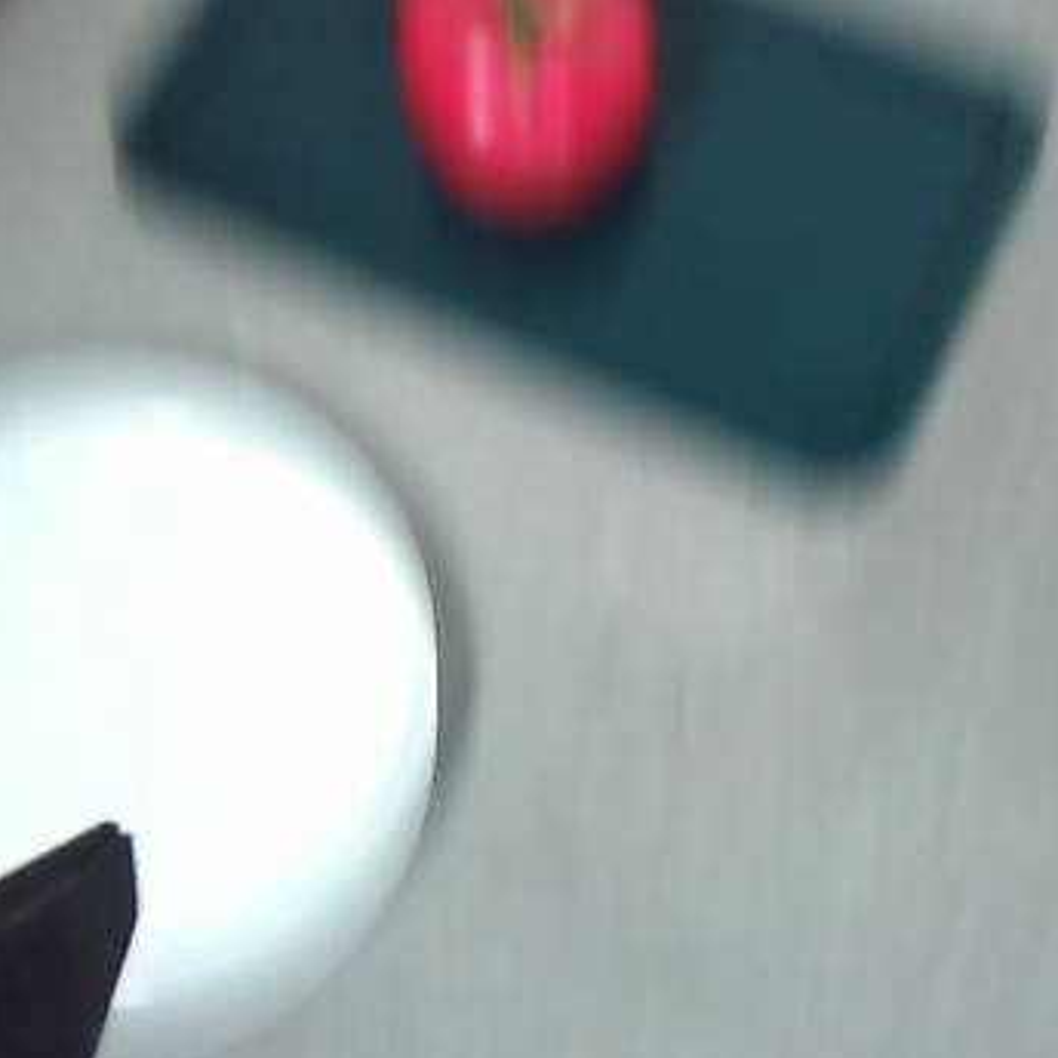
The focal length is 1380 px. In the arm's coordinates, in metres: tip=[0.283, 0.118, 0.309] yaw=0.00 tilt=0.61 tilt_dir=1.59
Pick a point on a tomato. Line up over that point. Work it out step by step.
Tomato: pixel (530, 47)
Going straight down, the gripper lands at: (652, 872)
Gap right in the image ≈ -0.034 m
Gap up in the image ≈ 0.212 m
Image right, in the arm's axes = (cos(yaw), sin(yaw)) = (cos(0.00), sin(0.00)) = (1.000, 0.000)
Image up, in the arm's axes = (-sin(yaw), cos(yaw)) = (0.000, 1.000)
Move = gap right * image right + gap up * image up = -0.034 * (1.000, 0.000) + 0.212 * (0.000, 1.000) = (-0.034, 0.212) m
Target = tip + move = (0.283, 0.118) + (-0.034, 0.212) = (0.249, 0.330) m
Length of the move = sqrt((-0.034)^2 + 0.212^2) = 0.215 m
Lined up already (within 0.02 m)? 0.215 >= 0.02, so no
